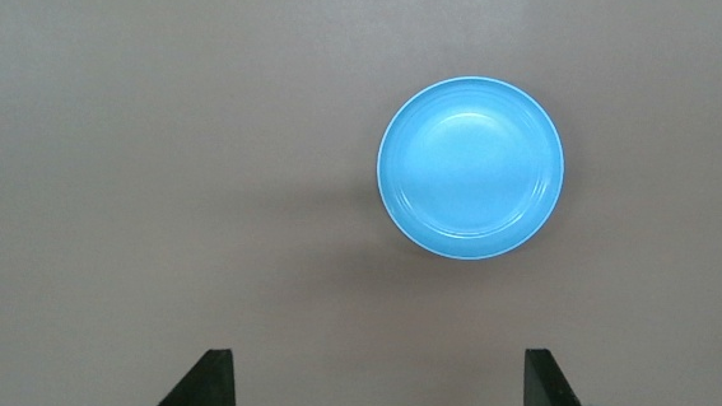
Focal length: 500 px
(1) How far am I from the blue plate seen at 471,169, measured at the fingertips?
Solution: About 0.389 meters.
